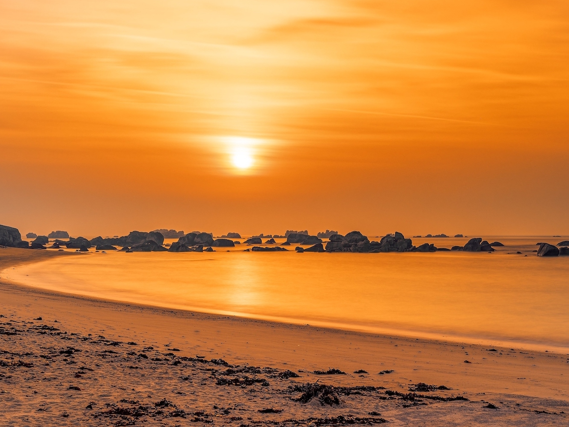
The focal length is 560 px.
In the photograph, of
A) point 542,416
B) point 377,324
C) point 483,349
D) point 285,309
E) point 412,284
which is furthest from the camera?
point 412,284

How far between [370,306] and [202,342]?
2395 cm

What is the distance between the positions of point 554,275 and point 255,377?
241 ft

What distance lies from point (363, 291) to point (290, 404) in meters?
41.3

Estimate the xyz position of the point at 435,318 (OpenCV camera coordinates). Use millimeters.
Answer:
(9491, 6642, 36114)

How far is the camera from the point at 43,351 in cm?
1468

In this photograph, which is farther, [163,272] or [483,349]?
[163,272]

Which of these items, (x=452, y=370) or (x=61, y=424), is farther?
(x=452, y=370)

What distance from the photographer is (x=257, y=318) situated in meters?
30.3

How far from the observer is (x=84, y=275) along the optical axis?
2279 inches

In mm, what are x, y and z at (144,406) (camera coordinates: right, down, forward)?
(-2761, 3815, 10834)

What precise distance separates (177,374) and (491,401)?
7.28 meters

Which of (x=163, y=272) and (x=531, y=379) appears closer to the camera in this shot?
(x=531, y=379)

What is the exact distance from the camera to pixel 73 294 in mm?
36223

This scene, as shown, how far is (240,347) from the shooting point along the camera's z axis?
18.6 metres

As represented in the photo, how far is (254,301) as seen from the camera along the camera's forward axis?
141 feet

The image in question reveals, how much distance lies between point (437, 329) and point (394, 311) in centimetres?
767

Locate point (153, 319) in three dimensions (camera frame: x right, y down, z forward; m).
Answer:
(-6.01, 4.84, 25.06)

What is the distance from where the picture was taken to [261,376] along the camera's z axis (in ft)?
46.3

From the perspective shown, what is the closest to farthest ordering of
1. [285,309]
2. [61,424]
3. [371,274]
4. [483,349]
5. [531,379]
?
[61,424] < [531,379] < [483,349] < [285,309] < [371,274]

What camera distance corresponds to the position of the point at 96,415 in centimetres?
1005

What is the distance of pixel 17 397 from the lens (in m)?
10.6

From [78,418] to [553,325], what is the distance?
32176 mm
